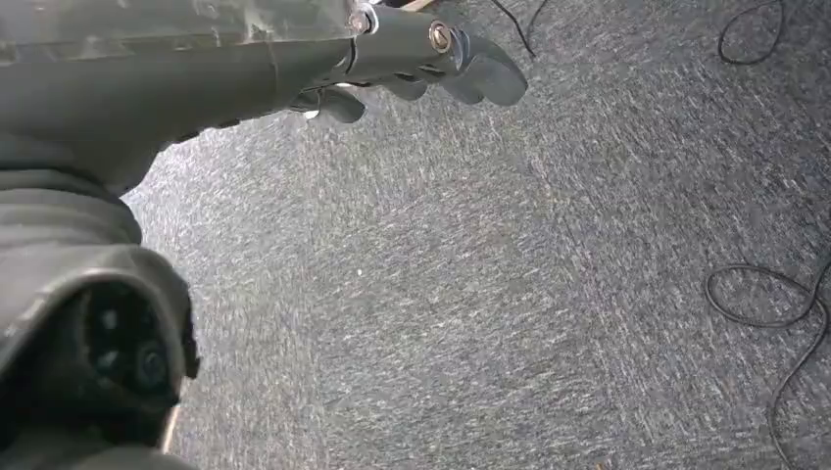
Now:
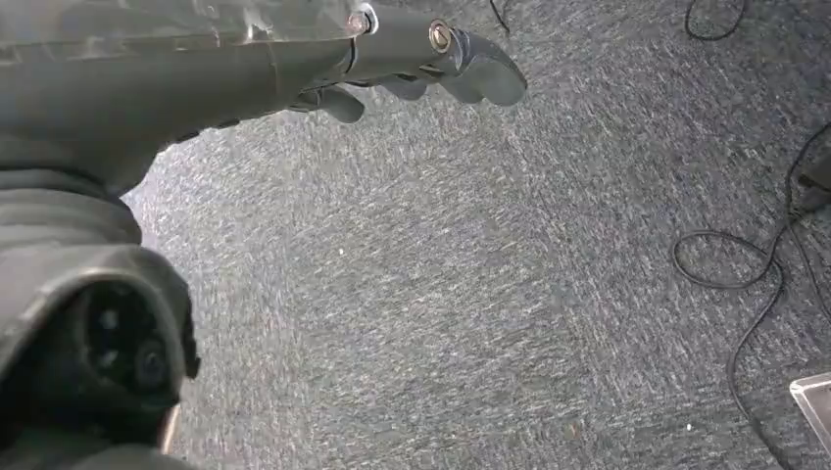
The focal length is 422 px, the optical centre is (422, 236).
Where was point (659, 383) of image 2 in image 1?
[691, 424]
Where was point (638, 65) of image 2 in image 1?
[668, 89]
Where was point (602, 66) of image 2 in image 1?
[629, 89]
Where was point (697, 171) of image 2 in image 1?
[731, 201]
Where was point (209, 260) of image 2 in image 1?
[227, 276]
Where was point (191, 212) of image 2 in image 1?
[211, 228]
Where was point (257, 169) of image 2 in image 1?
[276, 186]
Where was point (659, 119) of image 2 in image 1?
[690, 146]
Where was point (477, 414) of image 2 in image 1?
[498, 447]
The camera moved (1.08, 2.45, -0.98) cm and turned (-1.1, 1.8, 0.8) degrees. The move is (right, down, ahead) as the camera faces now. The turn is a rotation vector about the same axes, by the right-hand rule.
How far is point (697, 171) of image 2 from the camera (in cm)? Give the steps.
Match in image 1: (731, 201)
Lens distortion: small
Corrected for the turn = (731, 201) rotated by (1.1, -1.8, -0.8) degrees = (711, 190)
Shift in y = 190 - 171 = 19 px
Pixels from centre = 190 - 236 = -46 px
Depth = (focal length * move down - pixels from centre * move ahead) / shift = (422 * 2.45 - (-46) * (-0.98)) / 19 = (1033.9 - 45.08) / 19 = 988.82 / 19 = 52.0 cm
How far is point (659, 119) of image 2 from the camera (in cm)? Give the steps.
Match in image 1: (690, 146)
Lens distortion: small
Corrected for the turn = (690, 146) rotated by (1.1, -1.8, -0.8) degrees = (672, 136)
Shift in y = 136 - 119 = 17 px
Pixels from centre = 136 - 236 = -100 px
Depth = (focal length * move down - pixels from centre * move ahead) / shift = (422 * 2.45 - (-100) * (-0.98)) / 17 = (1033.9 - 98) / 17 = 935.9 / 17 = 55.1 cm
